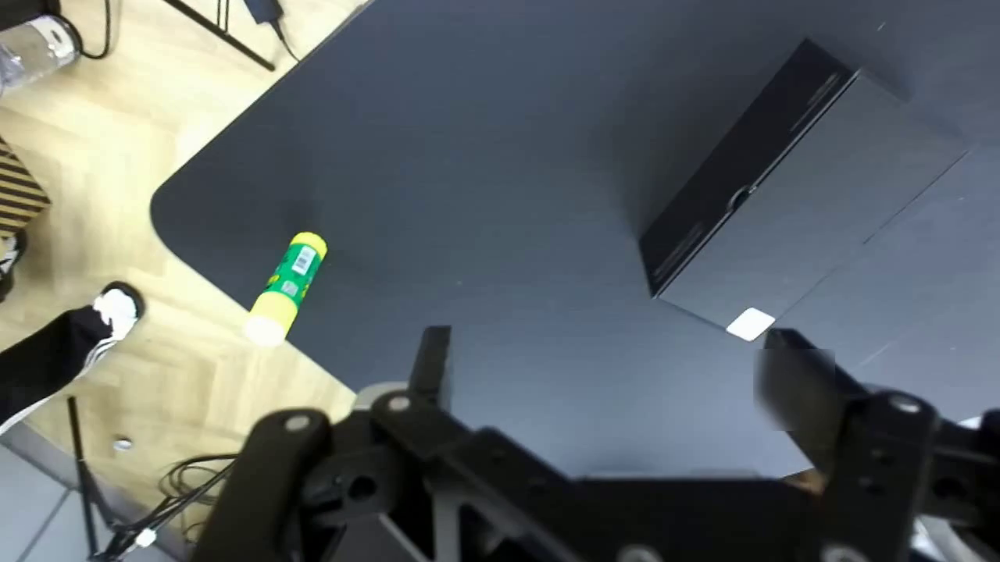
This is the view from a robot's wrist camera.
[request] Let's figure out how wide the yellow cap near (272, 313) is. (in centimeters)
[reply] My estimate is 3.1 cm.
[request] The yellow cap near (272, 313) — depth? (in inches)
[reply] Depth: 16.7 in.
